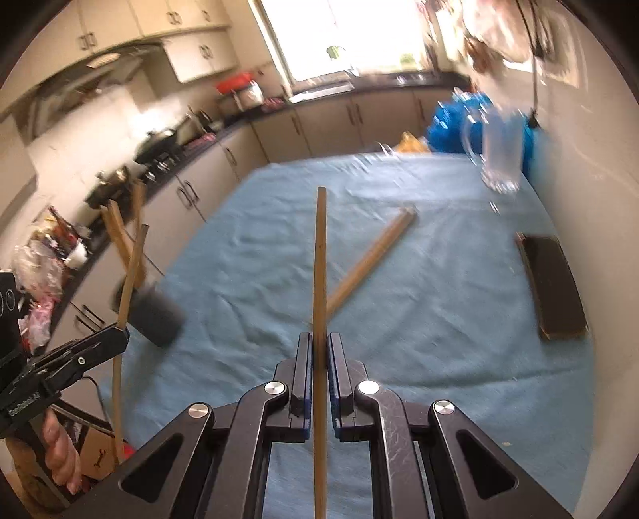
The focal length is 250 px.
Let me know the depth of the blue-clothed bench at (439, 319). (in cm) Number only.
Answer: 23.6
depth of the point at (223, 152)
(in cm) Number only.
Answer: 126.8
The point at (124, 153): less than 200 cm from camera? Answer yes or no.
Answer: yes
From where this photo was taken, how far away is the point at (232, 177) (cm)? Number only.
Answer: 137.3
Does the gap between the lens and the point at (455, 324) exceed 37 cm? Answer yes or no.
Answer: no
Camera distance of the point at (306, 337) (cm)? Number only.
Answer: 11.4
